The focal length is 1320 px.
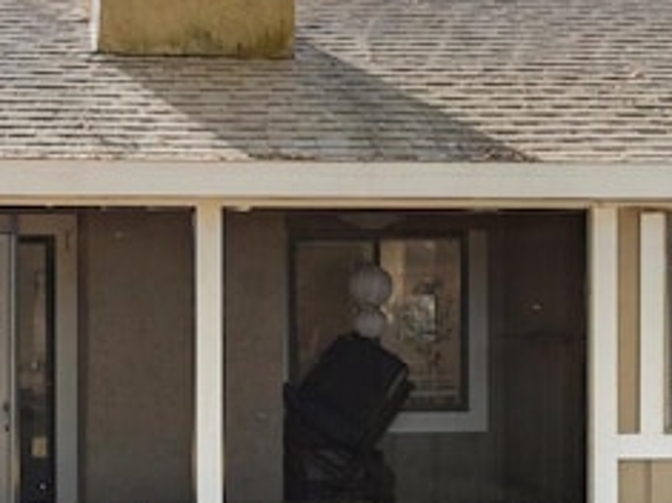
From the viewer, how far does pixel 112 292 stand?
8.60 metres

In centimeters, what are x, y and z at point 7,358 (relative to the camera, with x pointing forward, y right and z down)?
(712, -181, 59)

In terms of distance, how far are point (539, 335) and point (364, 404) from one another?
1.30 m

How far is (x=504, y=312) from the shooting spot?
9671mm

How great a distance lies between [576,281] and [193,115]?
2586mm

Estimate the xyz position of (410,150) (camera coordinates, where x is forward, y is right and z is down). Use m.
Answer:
(7.09, 0.38, -0.54)

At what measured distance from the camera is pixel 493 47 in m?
8.79

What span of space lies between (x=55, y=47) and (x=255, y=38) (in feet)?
4.14

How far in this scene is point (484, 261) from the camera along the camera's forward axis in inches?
386

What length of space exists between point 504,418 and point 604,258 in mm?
2422

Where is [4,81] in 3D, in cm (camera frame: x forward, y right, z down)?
(752, -193, -99)

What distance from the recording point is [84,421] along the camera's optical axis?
8613 mm

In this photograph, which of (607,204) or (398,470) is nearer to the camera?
(607,204)

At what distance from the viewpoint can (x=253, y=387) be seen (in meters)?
8.77

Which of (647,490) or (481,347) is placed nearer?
(647,490)

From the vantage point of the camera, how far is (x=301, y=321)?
9.38m

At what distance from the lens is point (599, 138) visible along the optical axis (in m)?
7.40

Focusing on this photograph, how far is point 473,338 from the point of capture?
32.2 ft

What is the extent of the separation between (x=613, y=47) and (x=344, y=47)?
5.69 feet

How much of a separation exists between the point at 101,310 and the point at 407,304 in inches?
92.4
